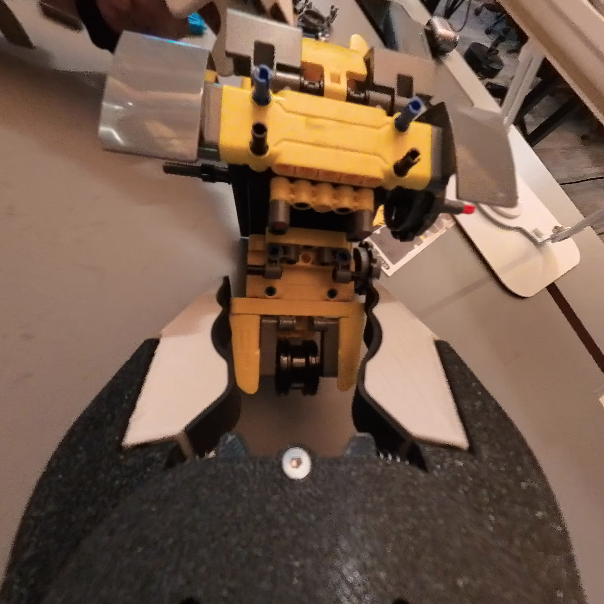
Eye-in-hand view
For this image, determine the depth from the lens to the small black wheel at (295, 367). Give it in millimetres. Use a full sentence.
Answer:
The small black wheel at (295, 367) sits 123 millimetres from the camera.
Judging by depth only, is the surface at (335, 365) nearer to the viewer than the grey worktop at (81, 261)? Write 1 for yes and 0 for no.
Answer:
1
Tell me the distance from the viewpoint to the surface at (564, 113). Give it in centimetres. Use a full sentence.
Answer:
The camera is separated from the surface at (564, 113) by 129.8 centimetres.
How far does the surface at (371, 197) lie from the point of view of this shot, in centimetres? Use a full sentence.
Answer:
Along the camera's viewing axis, the surface at (371, 197) is 9.5 centimetres out.
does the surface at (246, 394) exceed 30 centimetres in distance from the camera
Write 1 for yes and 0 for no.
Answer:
0
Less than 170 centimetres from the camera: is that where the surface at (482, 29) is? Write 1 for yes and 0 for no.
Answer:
0
